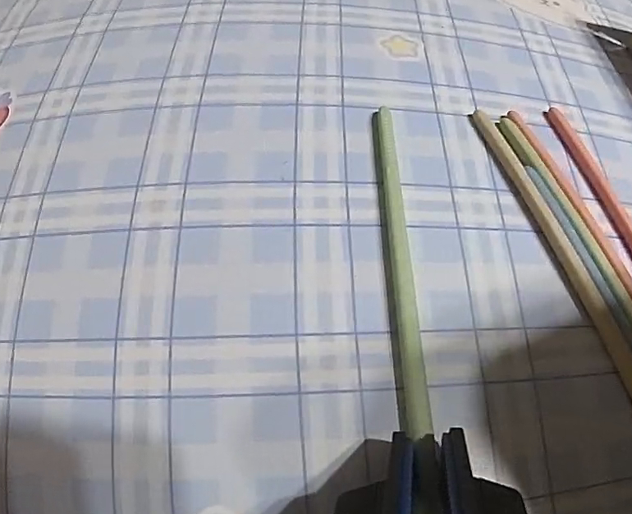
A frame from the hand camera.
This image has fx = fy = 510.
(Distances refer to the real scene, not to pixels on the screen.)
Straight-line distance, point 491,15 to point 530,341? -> 16.7 cm.
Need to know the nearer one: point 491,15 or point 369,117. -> Point 369,117.
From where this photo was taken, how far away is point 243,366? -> 13.2 cm.
